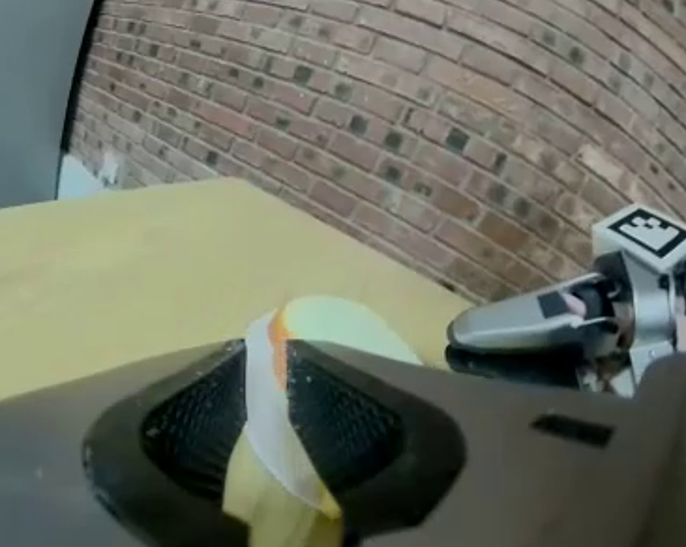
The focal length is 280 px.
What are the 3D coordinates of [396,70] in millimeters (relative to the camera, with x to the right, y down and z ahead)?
(142, -435, 532)

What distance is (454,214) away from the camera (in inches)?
25.07

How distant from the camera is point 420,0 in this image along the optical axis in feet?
1.49

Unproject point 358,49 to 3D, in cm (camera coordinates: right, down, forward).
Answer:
(6.4, -49.8, 52.4)

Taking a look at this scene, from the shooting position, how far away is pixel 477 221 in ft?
2.08

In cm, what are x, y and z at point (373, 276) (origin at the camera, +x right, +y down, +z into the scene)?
(4.3, 0.4, 41.3)

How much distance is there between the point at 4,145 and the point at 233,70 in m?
1.01

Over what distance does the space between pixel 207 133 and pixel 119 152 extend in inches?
18.26

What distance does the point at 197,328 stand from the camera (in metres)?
0.19

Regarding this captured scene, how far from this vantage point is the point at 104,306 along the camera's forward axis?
0.502 ft

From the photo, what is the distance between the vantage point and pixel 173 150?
721mm

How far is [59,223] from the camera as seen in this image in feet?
0.56

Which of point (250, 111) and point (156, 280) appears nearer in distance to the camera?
point (156, 280)

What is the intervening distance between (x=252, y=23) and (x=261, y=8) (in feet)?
0.16

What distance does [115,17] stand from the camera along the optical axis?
1.822 feet

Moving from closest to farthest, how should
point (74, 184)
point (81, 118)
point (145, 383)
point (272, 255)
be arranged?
point (145, 383) → point (272, 255) → point (81, 118) → point (74, 184)

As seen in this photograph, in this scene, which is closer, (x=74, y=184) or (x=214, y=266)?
(x=214, y=266)

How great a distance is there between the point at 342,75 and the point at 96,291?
64.6 cm

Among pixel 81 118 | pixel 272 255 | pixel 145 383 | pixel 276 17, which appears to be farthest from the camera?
pixel 81 118

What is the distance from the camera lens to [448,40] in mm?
485

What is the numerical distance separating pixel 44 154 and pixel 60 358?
136.4cm

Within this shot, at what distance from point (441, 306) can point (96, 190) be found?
129.1 cm

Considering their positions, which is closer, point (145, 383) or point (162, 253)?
point (145, 383)
